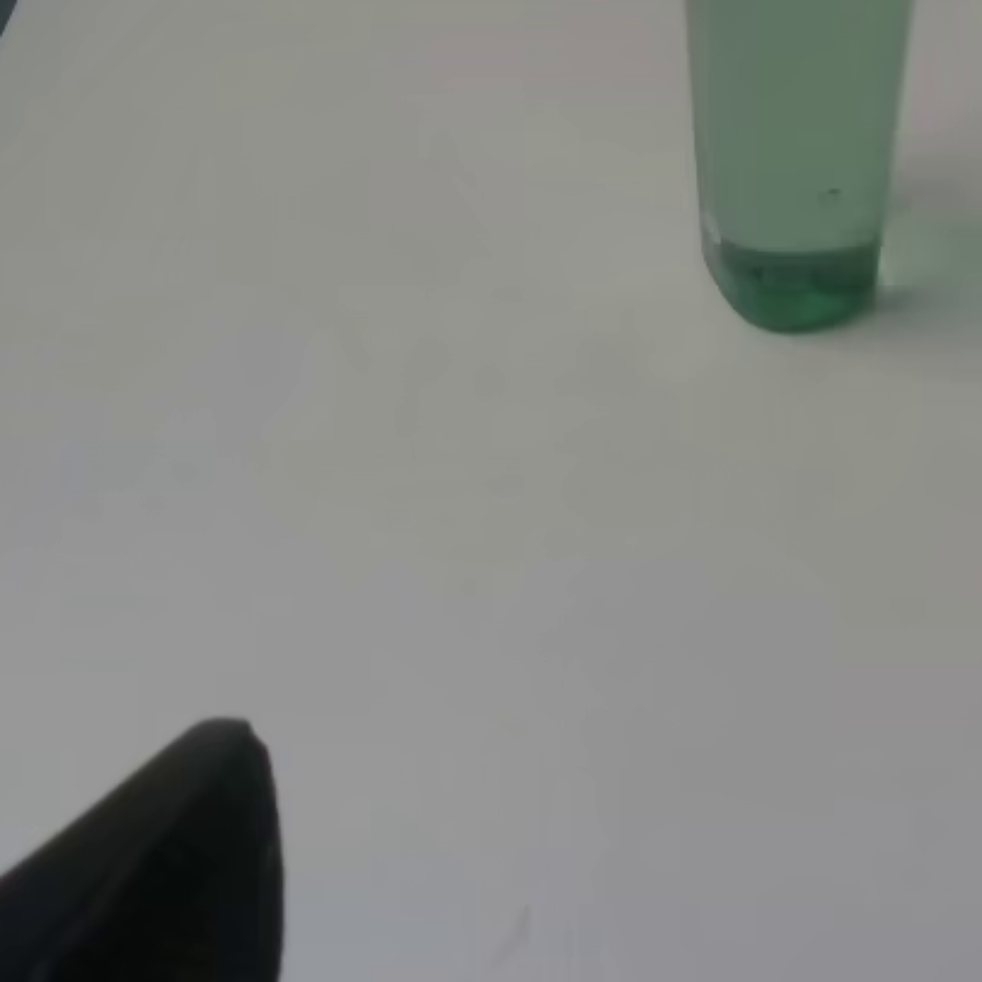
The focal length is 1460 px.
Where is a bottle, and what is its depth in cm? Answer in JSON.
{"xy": [799, 76], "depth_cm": 41.8}
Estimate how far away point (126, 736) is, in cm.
40.9
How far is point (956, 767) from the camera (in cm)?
40.6
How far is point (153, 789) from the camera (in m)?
0.10
